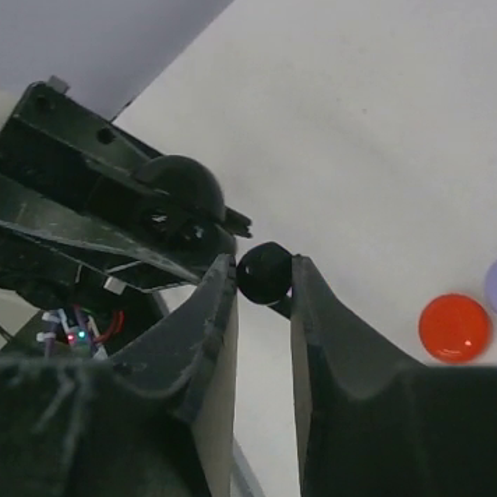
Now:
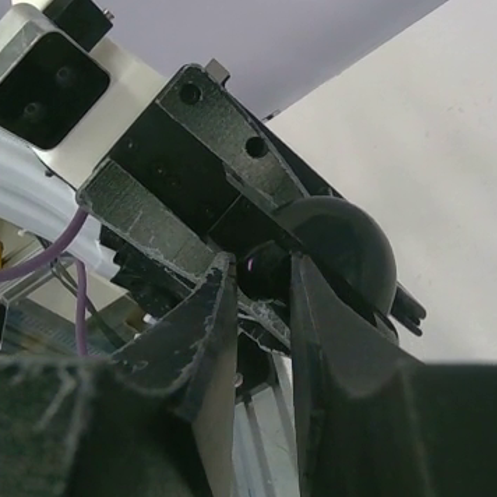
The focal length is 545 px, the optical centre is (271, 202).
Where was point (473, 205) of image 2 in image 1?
[310, 147]
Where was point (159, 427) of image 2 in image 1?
on the gripper
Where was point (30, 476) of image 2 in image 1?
on the gripper
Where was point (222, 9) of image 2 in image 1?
[56, 8]
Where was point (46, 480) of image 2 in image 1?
on the gripper
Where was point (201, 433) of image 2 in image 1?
on the gripper
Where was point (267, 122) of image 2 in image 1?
[125, 109]
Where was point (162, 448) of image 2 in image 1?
on the gripper
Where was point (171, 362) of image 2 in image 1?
on the gripper
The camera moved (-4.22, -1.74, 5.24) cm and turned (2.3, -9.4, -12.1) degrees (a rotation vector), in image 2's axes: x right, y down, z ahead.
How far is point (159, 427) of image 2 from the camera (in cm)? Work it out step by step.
Match in image 1: it moves with the camera, so can't triangulate
Estimated depth ≈ 4.8 cm
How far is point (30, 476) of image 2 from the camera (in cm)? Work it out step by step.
Match in image 1: it moves with the camera, so can't triangulate
Estimated depth ≈ 3.0 cm
